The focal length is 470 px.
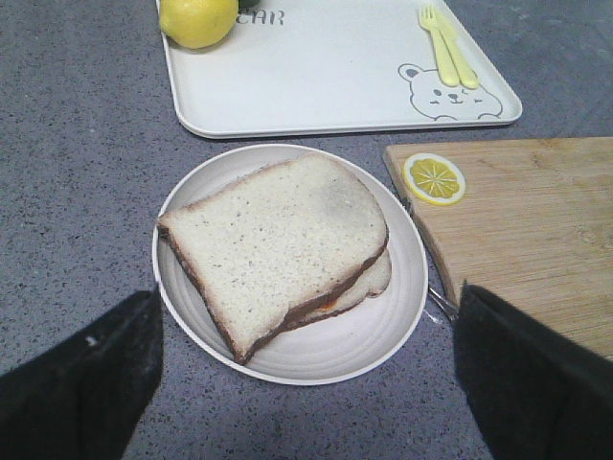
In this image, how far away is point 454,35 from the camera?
604 millimetres

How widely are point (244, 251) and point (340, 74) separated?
0.932ft

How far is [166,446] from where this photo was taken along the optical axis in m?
0.268

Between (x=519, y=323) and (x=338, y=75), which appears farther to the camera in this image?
(x=338, y=75)

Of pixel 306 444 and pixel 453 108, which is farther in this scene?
pixel 453 108

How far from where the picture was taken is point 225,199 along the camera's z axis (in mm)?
324

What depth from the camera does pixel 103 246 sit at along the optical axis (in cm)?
33.4

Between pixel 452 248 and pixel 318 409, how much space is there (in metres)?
0.167

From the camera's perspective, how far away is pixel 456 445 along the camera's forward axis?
0.996 ft

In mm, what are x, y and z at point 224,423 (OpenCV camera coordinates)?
(-49, 128, 282)

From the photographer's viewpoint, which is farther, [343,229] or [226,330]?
[343,229]

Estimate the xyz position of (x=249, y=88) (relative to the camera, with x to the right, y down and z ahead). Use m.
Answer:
(-0.057, -0.119, 0.467)

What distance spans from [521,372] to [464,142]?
16.35 inches

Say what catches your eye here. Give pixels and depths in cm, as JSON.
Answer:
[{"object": "round white plate", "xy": [374, 335], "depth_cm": 33.0}]

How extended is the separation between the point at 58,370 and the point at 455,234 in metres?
0.358

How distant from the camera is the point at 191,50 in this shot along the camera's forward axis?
1.582 feet

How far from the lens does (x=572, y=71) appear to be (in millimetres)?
629

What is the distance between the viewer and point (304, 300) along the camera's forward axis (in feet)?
0.962
